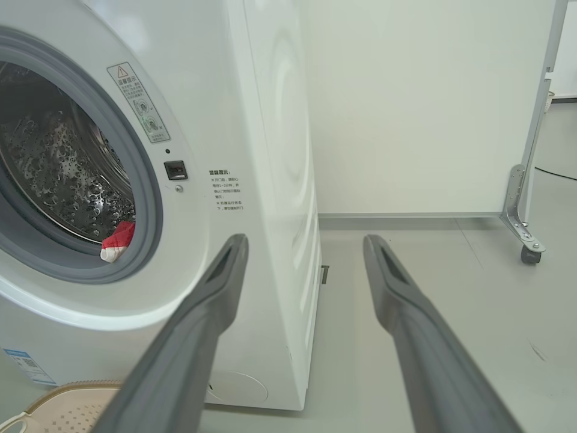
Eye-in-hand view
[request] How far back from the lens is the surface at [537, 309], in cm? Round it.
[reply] 65 centimetres
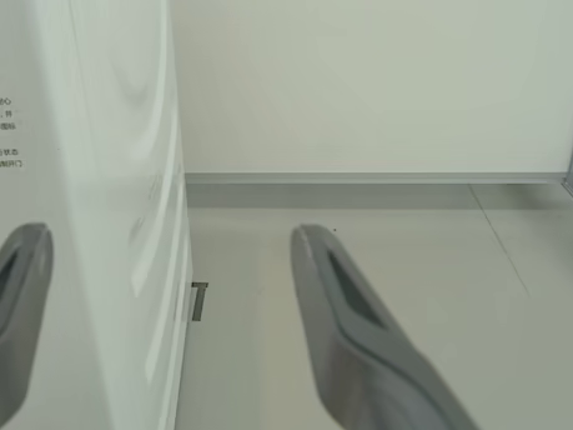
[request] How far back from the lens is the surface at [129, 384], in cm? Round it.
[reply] 41 centimetres
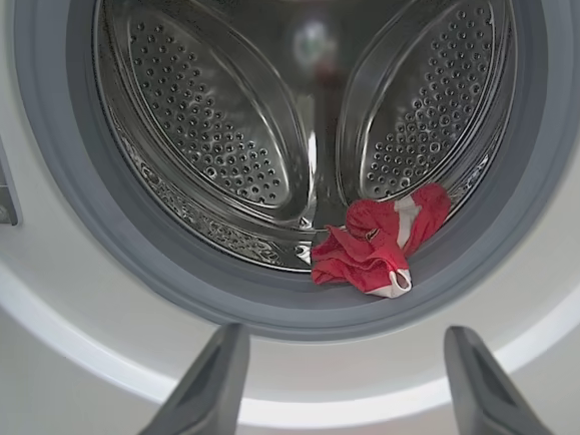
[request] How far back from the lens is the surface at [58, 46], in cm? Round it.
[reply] 28 centimetres
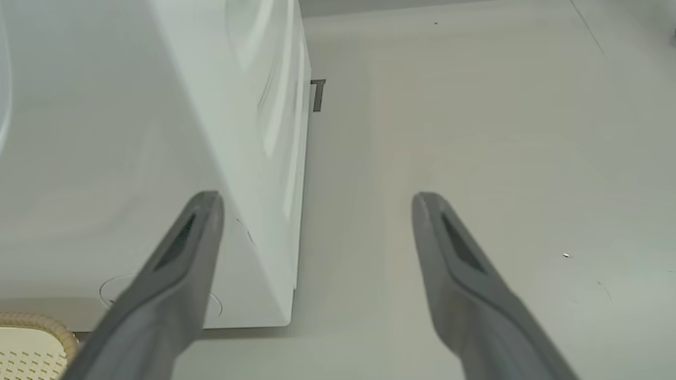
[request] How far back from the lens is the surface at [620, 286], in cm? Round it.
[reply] 50 centimetres
